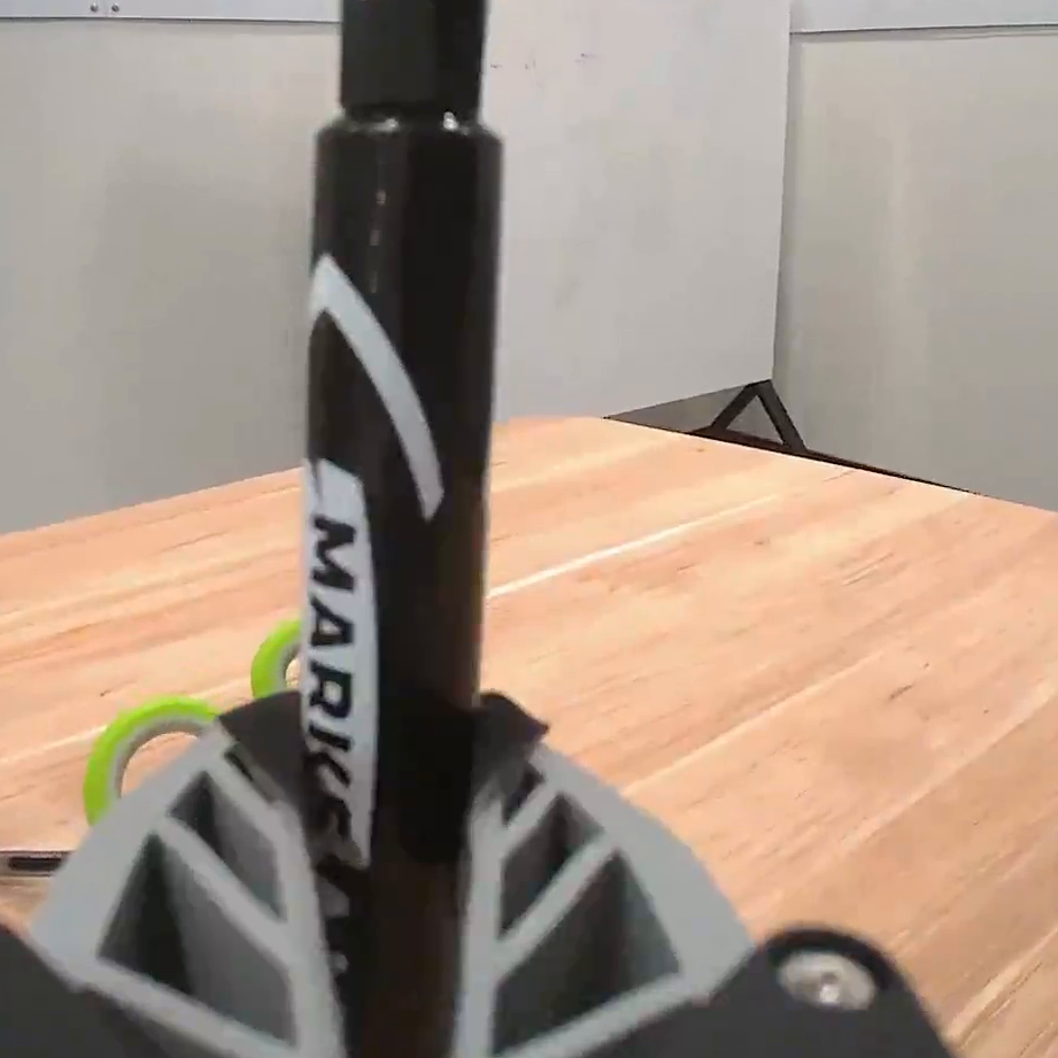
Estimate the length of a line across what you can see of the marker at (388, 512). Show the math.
True size ≈ 1.8 cm
Edges: (303, 510), (484, 516)
Size in pixels = sqrt((484 - 303)^2 + (516 - 510)^2) = 181 px
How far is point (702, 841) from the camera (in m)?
0.446
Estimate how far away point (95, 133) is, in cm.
204.3
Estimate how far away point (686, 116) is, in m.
2.490
